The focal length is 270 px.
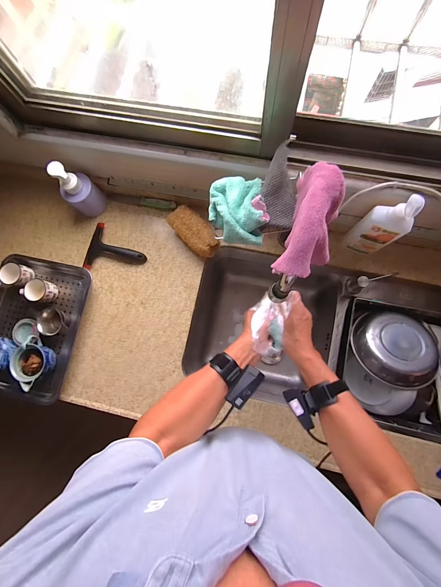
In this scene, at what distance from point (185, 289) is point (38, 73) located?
0.709m

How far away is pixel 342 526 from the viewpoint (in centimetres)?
28.1

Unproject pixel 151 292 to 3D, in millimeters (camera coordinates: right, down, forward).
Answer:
(-187, -2, 733)

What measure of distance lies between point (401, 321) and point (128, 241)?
751 mm

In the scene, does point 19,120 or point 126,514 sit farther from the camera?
point 19,120

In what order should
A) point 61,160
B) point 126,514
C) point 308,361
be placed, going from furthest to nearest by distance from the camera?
1. point 61,160
2. point 308,361
3. point 126,514

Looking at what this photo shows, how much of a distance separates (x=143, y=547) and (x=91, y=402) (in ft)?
1.861

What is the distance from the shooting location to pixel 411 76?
648mm

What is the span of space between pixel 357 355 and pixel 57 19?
1167mm

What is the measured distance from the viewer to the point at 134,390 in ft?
2.288

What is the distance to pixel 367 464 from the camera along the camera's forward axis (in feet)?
1.238

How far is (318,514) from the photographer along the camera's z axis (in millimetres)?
291

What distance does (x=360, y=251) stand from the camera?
67.6cm

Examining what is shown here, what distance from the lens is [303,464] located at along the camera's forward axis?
428mm

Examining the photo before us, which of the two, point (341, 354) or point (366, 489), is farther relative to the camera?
point (341, 354)

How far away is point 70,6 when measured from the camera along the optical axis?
28.10 inches

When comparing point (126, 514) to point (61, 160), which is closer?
point (126, 514)

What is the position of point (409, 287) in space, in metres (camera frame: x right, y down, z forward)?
(0.500, -0.017, 0.715)

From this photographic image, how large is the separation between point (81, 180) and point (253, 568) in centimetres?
78.1

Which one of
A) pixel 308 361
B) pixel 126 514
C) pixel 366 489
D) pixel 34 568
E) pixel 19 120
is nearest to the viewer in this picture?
pixel 34 568

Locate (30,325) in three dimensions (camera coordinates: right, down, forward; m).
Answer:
(-0.487, 0.081, 0.692)

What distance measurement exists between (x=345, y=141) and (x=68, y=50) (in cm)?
82.2

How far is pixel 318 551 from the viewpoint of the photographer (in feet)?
0.759
